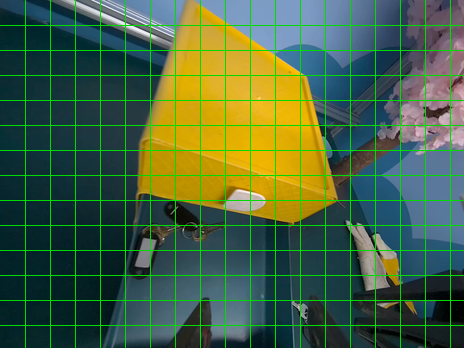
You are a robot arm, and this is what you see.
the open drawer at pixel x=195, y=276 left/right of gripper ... Left
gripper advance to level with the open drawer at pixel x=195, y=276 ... 10 cm
